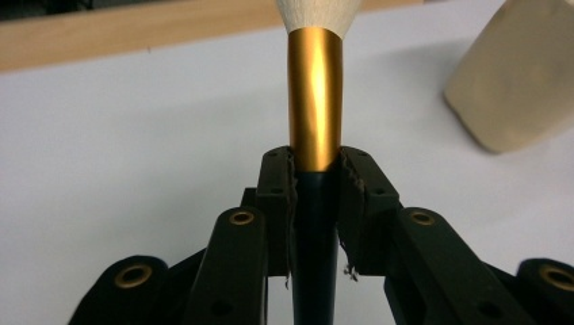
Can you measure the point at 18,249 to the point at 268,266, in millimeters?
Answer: 188 mm
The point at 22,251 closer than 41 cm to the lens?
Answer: yes
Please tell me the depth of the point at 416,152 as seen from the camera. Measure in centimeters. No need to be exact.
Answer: 24 cm
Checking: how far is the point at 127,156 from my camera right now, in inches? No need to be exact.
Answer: 8 in
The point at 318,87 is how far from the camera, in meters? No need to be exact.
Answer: 0.09 m
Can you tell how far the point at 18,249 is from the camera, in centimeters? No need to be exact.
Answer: 18 cm
